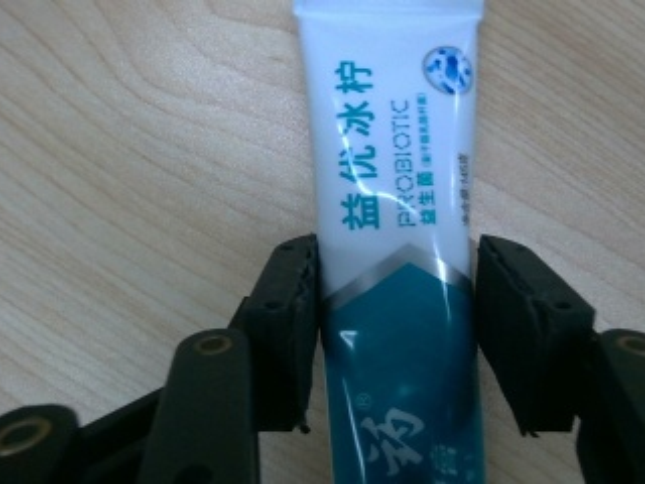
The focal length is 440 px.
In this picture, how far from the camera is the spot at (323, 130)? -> ~8.4 centimeters
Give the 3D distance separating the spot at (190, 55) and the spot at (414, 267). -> ~8.1 centimeters
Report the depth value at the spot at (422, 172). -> ~8.0 centimeters
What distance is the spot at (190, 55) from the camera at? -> ~11.5 centimeters
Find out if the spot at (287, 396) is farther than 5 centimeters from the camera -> Yes
